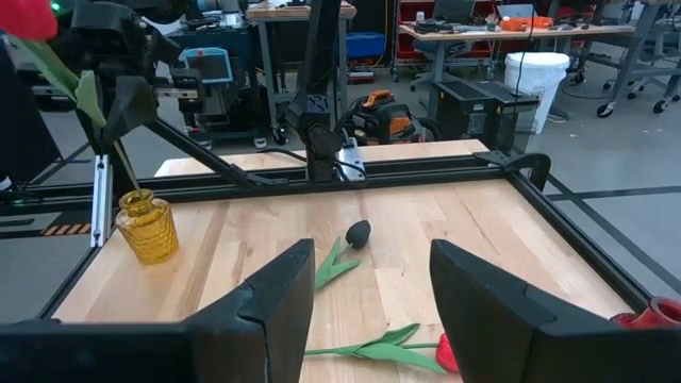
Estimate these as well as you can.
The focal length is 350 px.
1. If a scanner read this picture from top to bottom, which of the yellow vase at (145, 223) or the red flower at (445, 360) would get scanned first?
[A] the red flower
[B] the yellow vase
[B] the yellow vase
2. With view-space z negative in front of the camera, would the red vase at (661, 315) or the yellow vase at (145, 223) have a z of greater magnitude? Select the red vase at (661, 315) or the yellow vase at (145, 223).
[A] the yellow vase
[B] the red vase
[A] the yellow vase
3. If someone said the red vase at (661, 315) is to the right of the red flower at (445, 360) in this photo, would they be wrong?
[A] no
[B] yes
[A] no
4. A time-of-flight sensor at the camera times light round trips. Which gives the shorter round trip: the red vase at (661, 315) or the yellow vase at (145, 223)?
[A] the yellow vase
[B] the red vase
[B] the red vase
